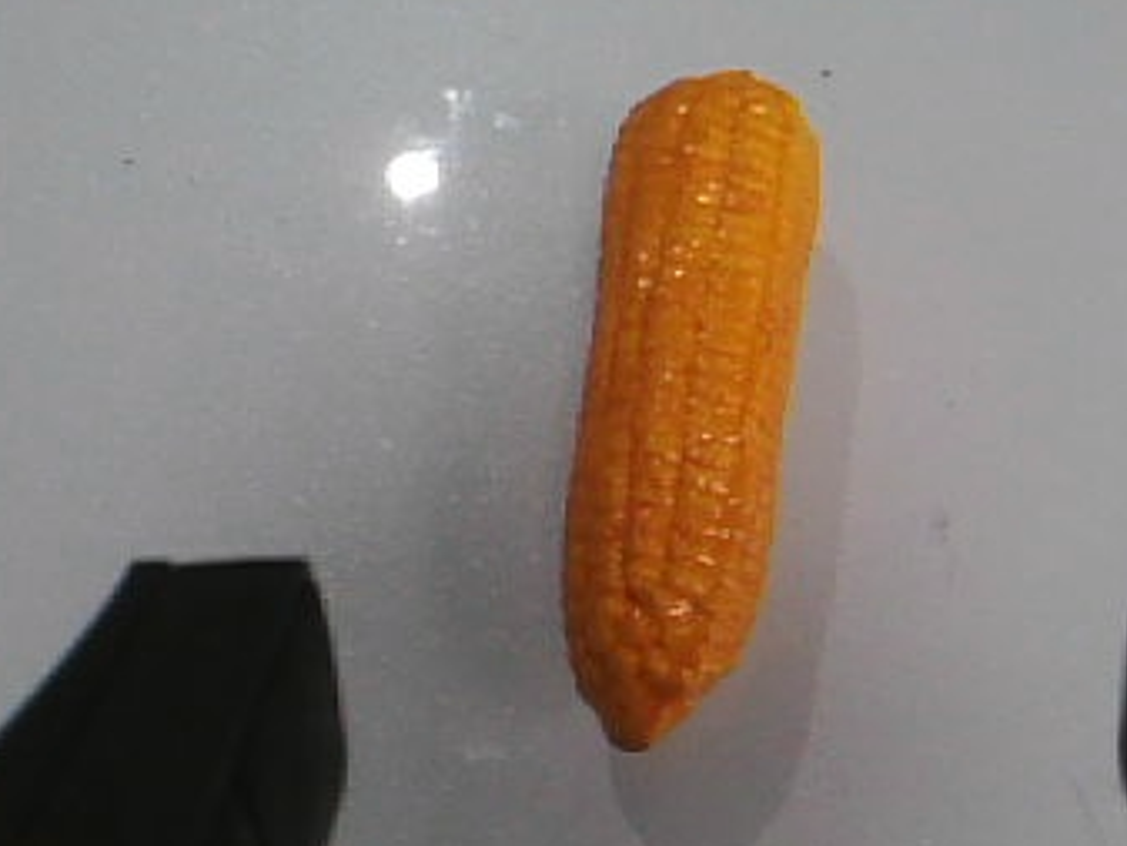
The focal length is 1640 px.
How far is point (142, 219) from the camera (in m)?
0.372
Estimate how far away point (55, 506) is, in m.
0.339
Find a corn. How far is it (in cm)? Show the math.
Location: (713, 185)
Endpoints: (644, 746), (728, 73)
Apparent span = √((728 - 644)² + (746 - 73)²) = 678 px
Actual span ≈ 13.2 cm
Distance = focal length × actual span / apparent span = 1640 × 13.2 / 678 = 31.9 cm
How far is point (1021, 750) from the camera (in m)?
0.312
